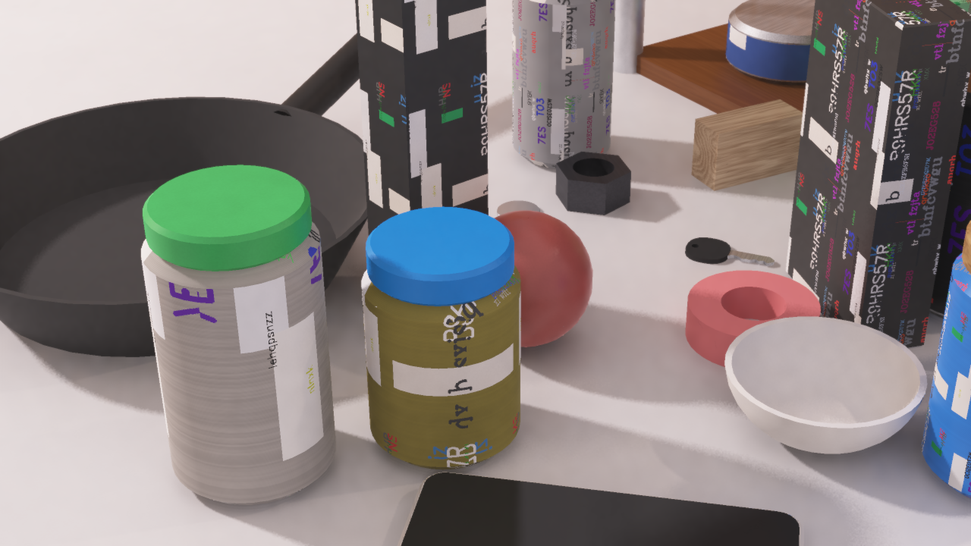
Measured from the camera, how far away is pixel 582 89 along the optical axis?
2.831ft

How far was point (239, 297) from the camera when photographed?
56.2 centimetres

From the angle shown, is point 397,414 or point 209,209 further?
point 397,414

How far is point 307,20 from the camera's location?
1.12 metres

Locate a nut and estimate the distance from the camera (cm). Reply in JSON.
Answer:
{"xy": [593, 183], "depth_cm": 83.2}

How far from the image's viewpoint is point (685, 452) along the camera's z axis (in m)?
0.65

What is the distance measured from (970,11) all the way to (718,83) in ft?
0.61

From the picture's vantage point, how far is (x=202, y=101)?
87.9cm

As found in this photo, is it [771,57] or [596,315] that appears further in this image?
[771,57]

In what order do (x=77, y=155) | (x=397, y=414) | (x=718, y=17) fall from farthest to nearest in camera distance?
1. (x=718, y=17)
2. (x=77, y=155)
3. (x=397, y=414)

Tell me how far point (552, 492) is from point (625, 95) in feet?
1.44

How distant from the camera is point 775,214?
2.755 feet

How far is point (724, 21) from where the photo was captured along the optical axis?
110.8 cm

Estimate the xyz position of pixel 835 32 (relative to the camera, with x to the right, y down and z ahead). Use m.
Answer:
(0.165, -0.114, 0.690)

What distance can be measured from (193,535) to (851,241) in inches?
13.22

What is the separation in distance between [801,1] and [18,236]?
540 mm

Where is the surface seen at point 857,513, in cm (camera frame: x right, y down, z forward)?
(15.6, 10.1, 61.1)

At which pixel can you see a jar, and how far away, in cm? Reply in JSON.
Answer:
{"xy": [240, 332], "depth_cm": 56.9}

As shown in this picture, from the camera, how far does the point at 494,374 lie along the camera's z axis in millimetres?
617
